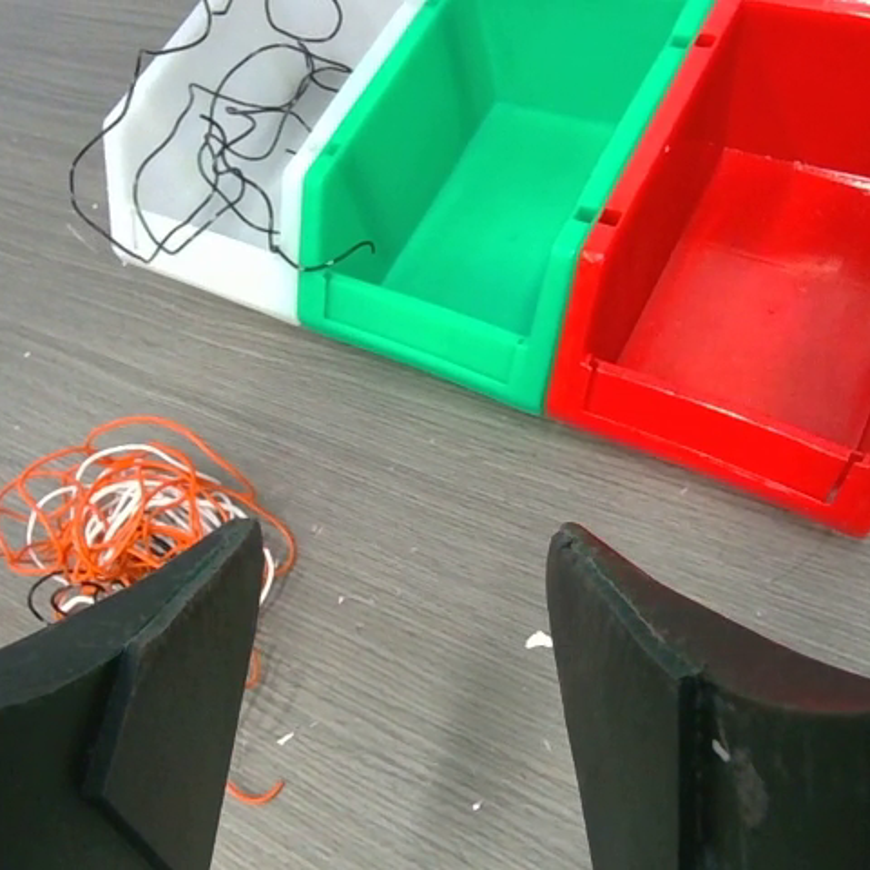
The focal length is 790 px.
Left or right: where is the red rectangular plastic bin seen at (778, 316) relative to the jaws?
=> right
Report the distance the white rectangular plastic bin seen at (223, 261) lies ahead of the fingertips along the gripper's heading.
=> 0.219 metres
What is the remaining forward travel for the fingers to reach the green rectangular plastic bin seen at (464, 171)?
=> 0.282 metres
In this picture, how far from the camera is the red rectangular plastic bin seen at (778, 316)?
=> 0.326 metres
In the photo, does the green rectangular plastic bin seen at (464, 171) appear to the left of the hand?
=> no
